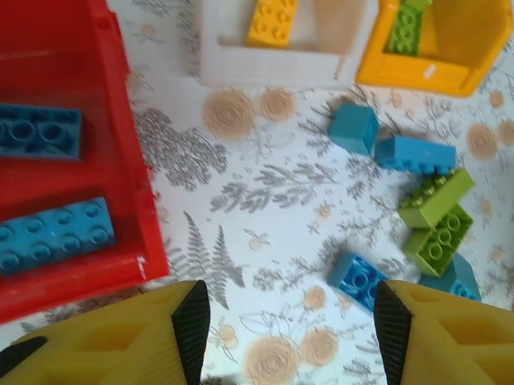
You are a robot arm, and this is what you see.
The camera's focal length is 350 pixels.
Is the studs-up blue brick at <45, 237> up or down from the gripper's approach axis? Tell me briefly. Move down.
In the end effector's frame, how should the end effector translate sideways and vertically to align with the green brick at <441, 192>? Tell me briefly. The gripper should go 12.9cm to the right and 7.7cm down.
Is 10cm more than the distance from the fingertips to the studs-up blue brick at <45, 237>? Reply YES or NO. NO.
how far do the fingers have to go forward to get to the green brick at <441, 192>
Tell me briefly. About 19.0cm, forward only.
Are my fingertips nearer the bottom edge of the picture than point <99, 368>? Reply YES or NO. NO.
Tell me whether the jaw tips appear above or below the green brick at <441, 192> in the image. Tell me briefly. The jaw tips appear below the green brick at <441, 192> in the image.
